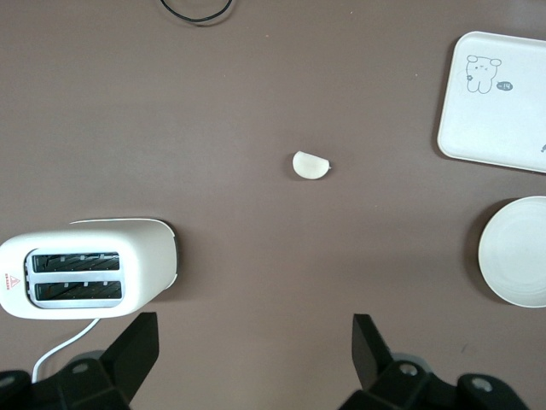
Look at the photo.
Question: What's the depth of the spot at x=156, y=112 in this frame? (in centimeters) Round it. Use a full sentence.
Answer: The spot at x=156, y=112 sits 60 cm from the camera.

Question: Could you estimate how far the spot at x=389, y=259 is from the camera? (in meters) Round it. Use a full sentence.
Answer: The spot at x=389, y=259 has a depth from the camera of 0.60 m.

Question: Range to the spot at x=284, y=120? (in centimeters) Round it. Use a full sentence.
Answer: From where the picture was taken, the spot at x=284, y=120 is about 60 cm away.

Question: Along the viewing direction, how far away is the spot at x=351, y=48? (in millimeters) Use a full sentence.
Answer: The camera is separated from the spot at x=351, y=48 by 585 mm.

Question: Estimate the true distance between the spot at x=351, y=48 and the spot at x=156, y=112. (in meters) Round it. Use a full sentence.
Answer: The direct distance between the spot at x=351, y=48 and the spot at x=156, y=112 works out to 0.37 m.

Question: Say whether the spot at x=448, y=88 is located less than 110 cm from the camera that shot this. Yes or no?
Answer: yes

